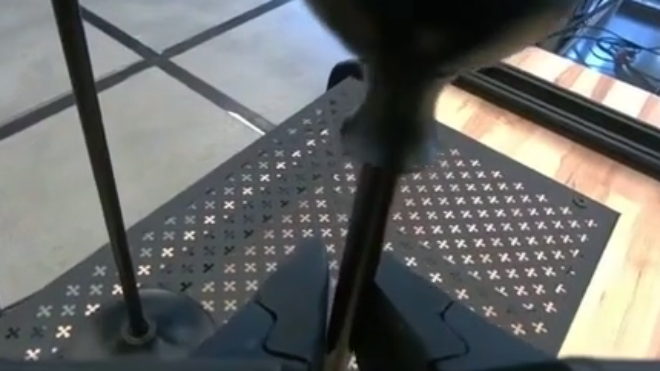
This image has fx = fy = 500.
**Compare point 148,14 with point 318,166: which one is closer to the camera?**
Point 318,166.

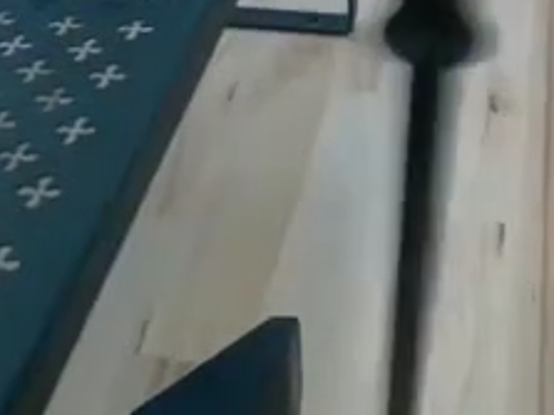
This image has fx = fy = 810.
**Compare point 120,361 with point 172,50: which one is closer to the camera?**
Point 172,50.

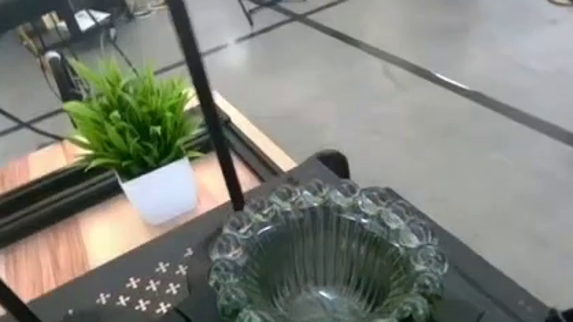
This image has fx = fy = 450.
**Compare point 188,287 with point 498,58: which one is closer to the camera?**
Point 188,287.

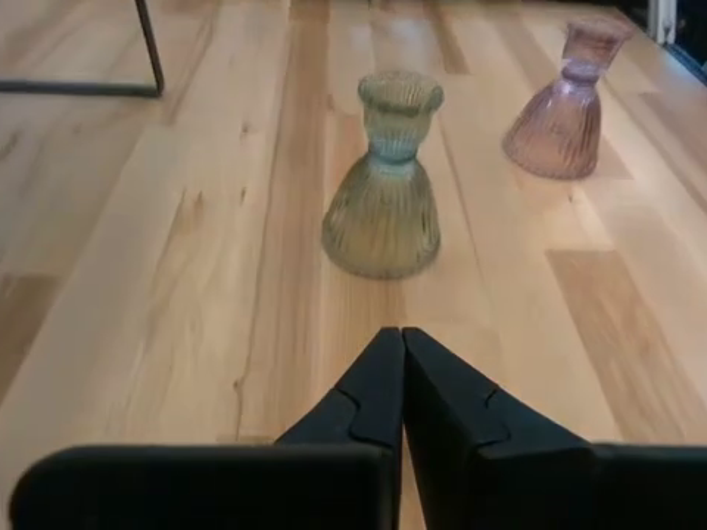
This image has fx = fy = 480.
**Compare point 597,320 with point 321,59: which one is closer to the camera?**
Point 597,320.

